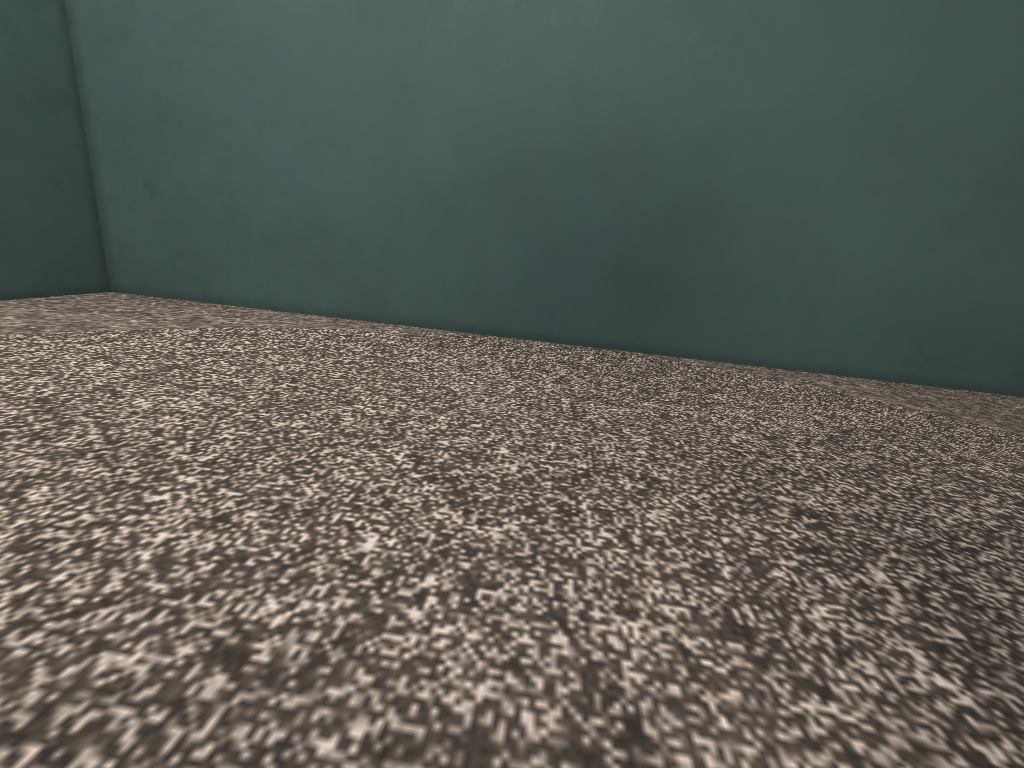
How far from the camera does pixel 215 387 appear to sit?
2.632 ft

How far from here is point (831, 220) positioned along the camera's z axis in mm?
1308

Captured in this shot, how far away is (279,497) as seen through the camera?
1.620 feet

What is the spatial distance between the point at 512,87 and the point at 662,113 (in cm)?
44.1

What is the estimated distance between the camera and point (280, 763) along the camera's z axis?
0.816 feet

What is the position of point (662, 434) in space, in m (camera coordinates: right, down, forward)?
(0.265, 0.089, 0.787)

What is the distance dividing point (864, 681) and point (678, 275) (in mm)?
1229

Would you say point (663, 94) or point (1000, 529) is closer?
point (1000, 529)

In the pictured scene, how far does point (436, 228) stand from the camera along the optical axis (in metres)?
1.447

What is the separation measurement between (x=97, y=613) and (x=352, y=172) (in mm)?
1402

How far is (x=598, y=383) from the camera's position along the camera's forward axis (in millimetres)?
1069

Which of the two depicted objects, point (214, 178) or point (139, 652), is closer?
point (139, 652)

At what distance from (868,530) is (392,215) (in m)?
1.423

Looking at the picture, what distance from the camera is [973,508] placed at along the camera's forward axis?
2.054 ft

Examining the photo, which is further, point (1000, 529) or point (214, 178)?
point (214, 178)

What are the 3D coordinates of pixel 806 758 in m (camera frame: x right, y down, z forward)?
(0.183, 0.233, 0.278)

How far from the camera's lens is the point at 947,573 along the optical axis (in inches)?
18.71

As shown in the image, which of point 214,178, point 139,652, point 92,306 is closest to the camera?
point 139,652

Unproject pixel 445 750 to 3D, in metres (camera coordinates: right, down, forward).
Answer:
(-0.039, 0.215, 0.263)

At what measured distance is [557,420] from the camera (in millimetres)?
805

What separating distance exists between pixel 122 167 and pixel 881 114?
234.6cm

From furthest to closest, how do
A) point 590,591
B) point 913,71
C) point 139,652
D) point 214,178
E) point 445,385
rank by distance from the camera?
point 214,178, point 913,71, point 445,385, point 590,591, point 139,652

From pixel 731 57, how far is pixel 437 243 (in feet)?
3.215
